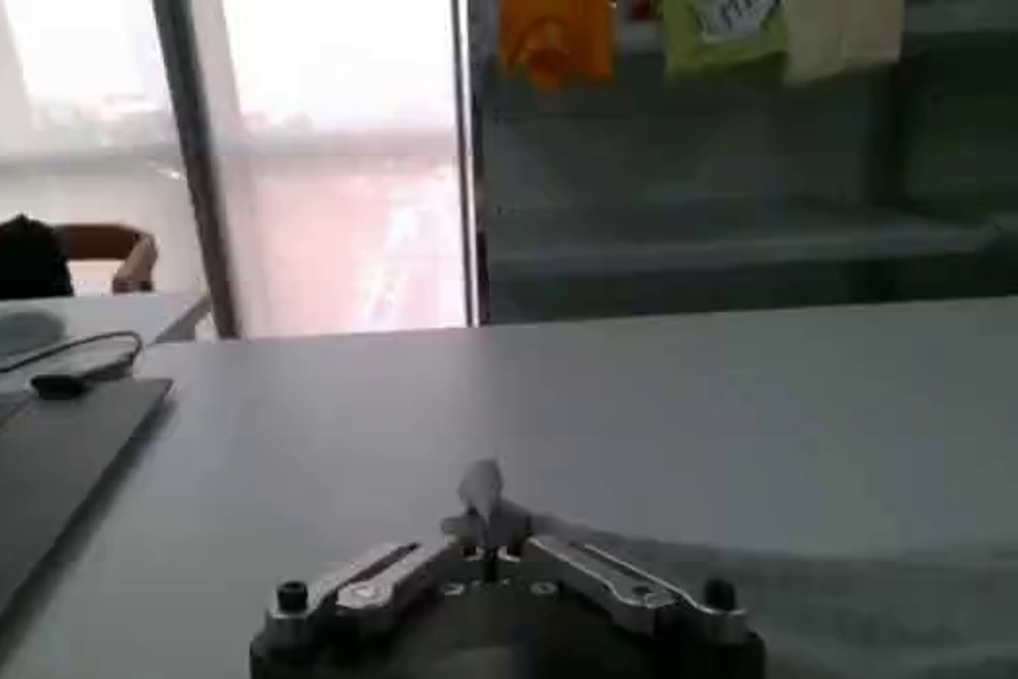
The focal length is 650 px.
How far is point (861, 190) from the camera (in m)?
1.447
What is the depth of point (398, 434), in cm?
43.5
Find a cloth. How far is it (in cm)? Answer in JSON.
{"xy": [845, 34], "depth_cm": 101.3}
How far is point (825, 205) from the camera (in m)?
1.372
